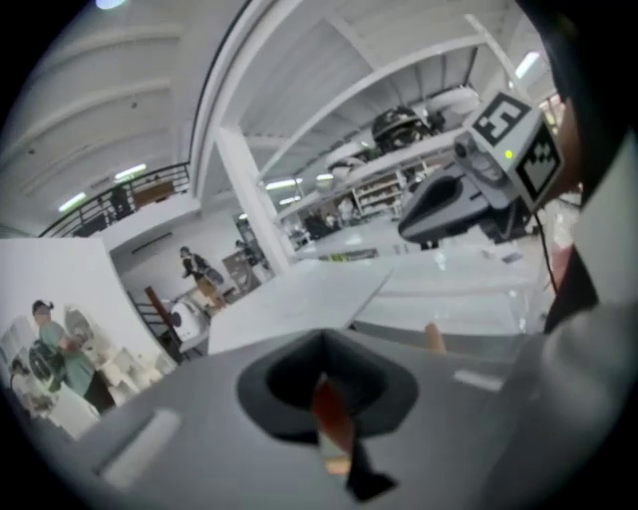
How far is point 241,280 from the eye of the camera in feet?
14.289

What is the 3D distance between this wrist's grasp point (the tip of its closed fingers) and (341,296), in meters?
0.386

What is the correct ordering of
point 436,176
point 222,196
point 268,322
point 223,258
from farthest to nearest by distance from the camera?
point 223,258
point 222,196
point 268,322
point 436,176

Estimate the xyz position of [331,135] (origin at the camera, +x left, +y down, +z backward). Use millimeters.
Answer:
(-95, -949, -1006)

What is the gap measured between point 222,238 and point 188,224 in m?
1.073

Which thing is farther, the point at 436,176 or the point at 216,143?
the point at 216,143

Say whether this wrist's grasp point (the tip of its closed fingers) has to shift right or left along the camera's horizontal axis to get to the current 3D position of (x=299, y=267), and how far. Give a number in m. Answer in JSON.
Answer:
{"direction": "left", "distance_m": 0.139}

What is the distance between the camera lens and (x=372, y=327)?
117.9 centimetres

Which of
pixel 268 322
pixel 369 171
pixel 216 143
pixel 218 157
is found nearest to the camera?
pixel 268 322

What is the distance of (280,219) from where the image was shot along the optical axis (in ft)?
4.493

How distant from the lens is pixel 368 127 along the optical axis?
1.000 m

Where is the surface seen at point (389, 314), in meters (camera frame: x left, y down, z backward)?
(-0.691, 0.588, -1.351)

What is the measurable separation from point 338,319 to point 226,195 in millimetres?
4019

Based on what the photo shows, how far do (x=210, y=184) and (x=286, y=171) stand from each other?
6.078 feet

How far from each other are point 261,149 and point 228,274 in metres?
3.564

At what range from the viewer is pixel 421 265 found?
1.098 meters

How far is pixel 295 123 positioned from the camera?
1.998 m

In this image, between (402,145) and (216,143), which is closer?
(402,145)

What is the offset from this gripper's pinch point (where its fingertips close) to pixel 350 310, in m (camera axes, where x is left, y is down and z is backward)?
(-0.079, 0.102, -0.292)

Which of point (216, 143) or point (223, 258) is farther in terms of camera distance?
point (223, 258)

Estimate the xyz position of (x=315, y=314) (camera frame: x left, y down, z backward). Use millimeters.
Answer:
(13, 186, -452)

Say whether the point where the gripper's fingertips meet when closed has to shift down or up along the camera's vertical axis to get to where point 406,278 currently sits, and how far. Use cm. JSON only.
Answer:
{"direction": "down", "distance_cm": 12.6}

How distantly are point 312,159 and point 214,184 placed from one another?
212.5 centimetres

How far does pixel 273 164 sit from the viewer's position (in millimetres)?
1078

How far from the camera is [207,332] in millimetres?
1273

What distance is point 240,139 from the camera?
129.1 centimetres

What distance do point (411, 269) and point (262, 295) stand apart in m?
1.127
